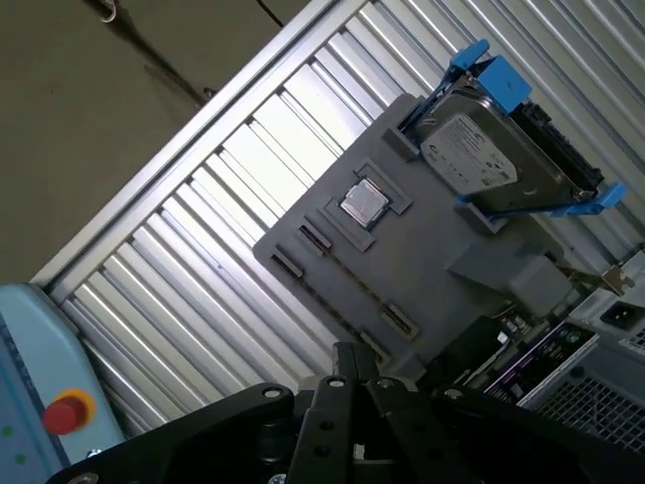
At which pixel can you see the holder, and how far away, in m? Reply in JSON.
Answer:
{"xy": [403, 251], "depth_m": 0.368}

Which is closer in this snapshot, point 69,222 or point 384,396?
point 384,396

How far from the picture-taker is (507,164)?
252mm

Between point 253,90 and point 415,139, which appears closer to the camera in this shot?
point 415,139

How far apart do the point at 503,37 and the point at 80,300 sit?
467 millimetres

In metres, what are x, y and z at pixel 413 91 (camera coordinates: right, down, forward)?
(0.083, -0.143, 0.366)

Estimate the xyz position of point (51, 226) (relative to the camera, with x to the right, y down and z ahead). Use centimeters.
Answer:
(-78.7, -5.9, 114.3)

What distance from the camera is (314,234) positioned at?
1.138ft

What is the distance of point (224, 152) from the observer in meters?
0.371

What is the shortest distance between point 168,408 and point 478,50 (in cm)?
38.9

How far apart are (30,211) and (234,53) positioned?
742mm

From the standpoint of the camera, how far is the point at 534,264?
0.234 m

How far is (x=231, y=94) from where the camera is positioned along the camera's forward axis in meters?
0.364

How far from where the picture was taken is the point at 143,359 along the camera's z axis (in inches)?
14.97

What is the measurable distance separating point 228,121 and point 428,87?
18.8 cm

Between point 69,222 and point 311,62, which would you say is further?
point 69,222

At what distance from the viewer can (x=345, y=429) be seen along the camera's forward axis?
8.7cm

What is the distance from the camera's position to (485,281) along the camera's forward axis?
0.930ft
